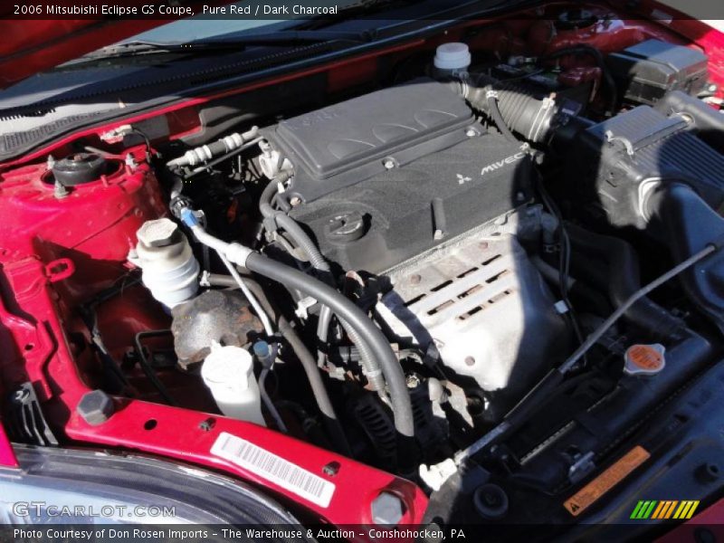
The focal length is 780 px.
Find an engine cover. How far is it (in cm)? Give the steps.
Location: (397, 174)
Edges: (292, 181), (529, 165)
Size in pixels = sqrt((529 - 292)**2 + (181 - 165)**2) = 238 px
Physical size ~ 38.9 cm
Depth = focal length * physical size / size in pixels = 780 * 38.9 / 238 = 127.5 cm
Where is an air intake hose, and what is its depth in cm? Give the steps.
Location: (510, 106)
Edges: (452, 81), (552, 126)
Size in pixels = sqrt((552 - 452)**2 + (126 - 81)**2) = 110 px
Physical size ~ 20.8 cm
Depth = focal length * physical size / size in pixels = 780 * 20.8 / 110 = 147.5 cm
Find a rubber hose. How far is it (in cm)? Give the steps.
Location: (364, 330)
Edges: (257, 252), (411, 461)
Size in pixels = sqrt((411 - 257)**2 + (461 - 252)**2) = 260 px
Physical size ~ 34.9 cm
Depth = focal length * physical size / size in pixels = 780 * 34.9 / 260 = 104.7 cm
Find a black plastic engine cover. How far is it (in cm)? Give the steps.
Location: (419, 204)
Edges: (316, 240), (529, 162)
Size in pixels = sqrt((529 - 316)**2 + (240 - 162)**2) = 227 px
Physical size ~ 36.5 cm
Depth = focal length * physical size / size in pixels = 780 * 36.5 / 227 = 125.4 cm
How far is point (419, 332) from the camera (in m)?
1.206
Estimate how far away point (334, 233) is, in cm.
119.5
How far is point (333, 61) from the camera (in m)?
1.458
